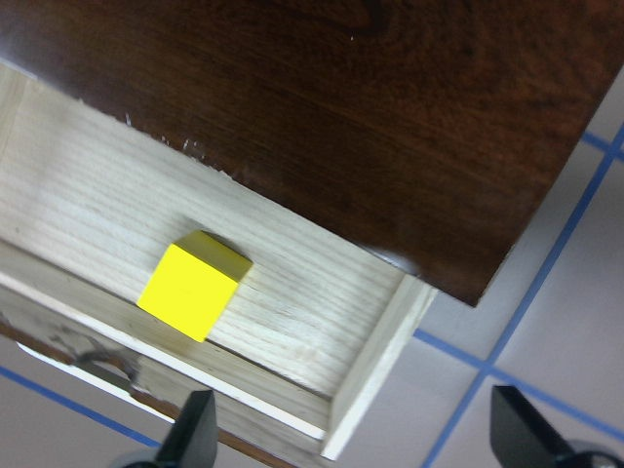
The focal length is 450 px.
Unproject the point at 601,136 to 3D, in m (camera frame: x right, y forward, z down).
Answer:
(0.273, 0.431, -0.092)

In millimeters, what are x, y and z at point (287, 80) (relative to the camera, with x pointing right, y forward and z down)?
(-16, 241, -82)

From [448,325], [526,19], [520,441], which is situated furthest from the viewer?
[448,325]

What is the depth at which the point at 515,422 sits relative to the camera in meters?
0.13

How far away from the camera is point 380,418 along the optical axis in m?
0.48

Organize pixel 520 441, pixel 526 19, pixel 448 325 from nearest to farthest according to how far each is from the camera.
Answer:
pixel 520 441 < pixel 526 19 < pixel 448 325

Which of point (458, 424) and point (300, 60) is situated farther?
point (458, 424)

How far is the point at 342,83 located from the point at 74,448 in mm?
492

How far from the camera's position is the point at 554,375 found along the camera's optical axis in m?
0.46

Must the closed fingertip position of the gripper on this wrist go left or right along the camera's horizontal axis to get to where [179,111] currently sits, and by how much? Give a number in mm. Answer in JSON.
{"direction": "left", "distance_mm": 86}

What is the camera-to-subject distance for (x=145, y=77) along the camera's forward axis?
0.793 feet

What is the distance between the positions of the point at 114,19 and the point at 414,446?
0.47 metres

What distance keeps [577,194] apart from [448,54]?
280 millimetres

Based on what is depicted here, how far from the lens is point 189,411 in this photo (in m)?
0.13

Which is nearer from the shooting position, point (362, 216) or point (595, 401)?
point (362, 216)

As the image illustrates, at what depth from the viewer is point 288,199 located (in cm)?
24.9

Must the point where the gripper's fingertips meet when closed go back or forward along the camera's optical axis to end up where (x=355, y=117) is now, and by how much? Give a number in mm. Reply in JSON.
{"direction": "forward", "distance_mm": 82}

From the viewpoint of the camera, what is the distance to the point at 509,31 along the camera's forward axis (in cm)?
23.5

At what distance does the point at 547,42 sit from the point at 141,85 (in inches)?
8.49

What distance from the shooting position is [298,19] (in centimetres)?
23.6

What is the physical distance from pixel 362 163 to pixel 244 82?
0.252 ft

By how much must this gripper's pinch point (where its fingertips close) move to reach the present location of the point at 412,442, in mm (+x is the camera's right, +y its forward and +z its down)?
(92, 322, 166)

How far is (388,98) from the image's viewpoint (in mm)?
241

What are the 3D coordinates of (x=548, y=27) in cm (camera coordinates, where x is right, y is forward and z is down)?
(12.1, 23.5, -10.7)

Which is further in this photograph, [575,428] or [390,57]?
[575,428]

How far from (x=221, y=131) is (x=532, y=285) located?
14.07 inches

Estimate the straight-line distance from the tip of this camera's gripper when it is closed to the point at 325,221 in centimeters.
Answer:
11.1
